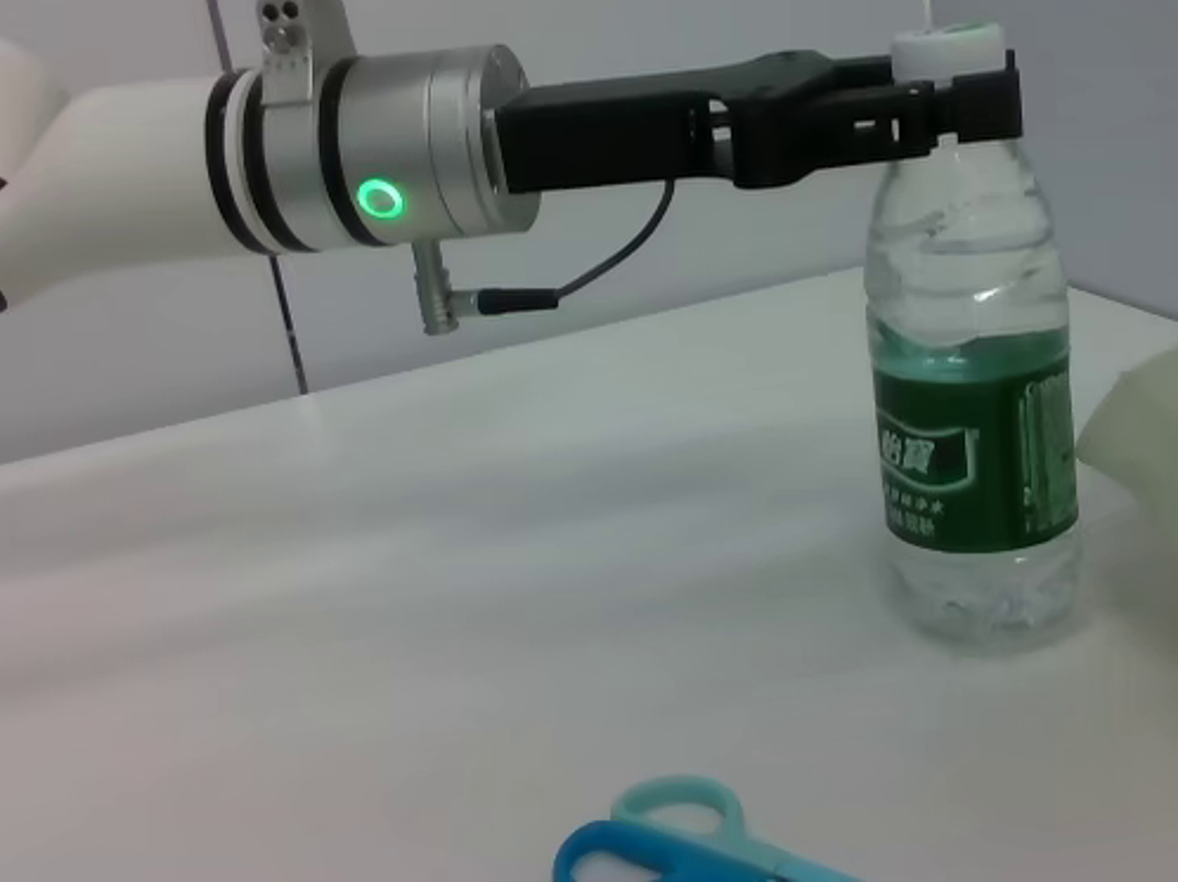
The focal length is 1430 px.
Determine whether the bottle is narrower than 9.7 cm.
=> Yep
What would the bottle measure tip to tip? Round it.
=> 15 cm
